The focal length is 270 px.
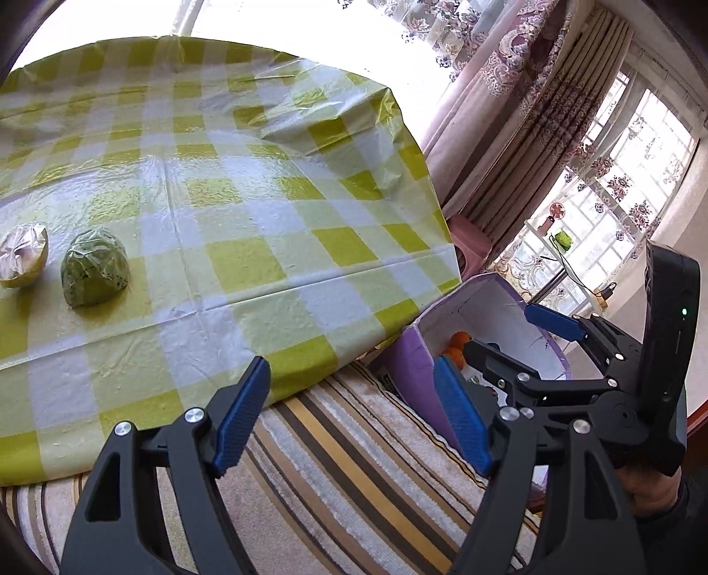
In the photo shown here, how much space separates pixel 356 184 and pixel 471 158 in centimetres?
84.5

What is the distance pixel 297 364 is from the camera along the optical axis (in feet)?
0.58

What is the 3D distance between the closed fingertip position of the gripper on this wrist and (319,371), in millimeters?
64

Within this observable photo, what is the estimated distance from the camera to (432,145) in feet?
3.25

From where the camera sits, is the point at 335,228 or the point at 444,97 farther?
the point at 444,97

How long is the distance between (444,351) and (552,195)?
5.088 feet

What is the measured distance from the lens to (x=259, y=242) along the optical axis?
0.23 metres

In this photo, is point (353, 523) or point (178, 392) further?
point (178, 392)

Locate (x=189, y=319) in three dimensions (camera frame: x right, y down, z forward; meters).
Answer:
(-0.109, 0.019, 0.158)

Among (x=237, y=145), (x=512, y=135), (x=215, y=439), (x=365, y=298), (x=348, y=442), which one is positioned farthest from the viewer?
(x=512, y=135)

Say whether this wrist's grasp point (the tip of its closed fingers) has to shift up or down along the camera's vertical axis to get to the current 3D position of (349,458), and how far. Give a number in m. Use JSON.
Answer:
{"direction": "down", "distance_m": 0.063}

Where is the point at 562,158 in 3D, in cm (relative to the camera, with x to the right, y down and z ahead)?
(115.8, -73.2, 103.3)

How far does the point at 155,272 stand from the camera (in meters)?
0.17

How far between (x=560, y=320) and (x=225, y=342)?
0.25 metres

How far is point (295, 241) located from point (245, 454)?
0.633ft

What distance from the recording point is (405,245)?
346mm

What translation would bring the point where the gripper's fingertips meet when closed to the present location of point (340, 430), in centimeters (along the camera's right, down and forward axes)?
(-0.8, 5.4, 2.6)

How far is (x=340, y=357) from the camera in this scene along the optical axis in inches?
7.82

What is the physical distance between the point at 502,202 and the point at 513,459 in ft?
5.42

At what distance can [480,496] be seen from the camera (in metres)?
0.14

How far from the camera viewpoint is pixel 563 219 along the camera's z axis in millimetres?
1405

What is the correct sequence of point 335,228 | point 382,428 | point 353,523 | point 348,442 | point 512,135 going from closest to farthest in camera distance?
1. point 353,523
2. point 348,442
3. point 382,428
4. point 335,228
5. point 512,135

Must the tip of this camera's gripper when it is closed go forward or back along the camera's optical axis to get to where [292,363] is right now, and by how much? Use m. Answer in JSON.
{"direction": "forward", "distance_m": 0.043}

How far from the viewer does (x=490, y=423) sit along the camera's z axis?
6.9 cm

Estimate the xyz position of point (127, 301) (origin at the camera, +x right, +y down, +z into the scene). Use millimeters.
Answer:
(-154, 7, 140)

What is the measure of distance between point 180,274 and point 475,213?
1678 mm

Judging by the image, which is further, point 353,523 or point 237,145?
point 237,145
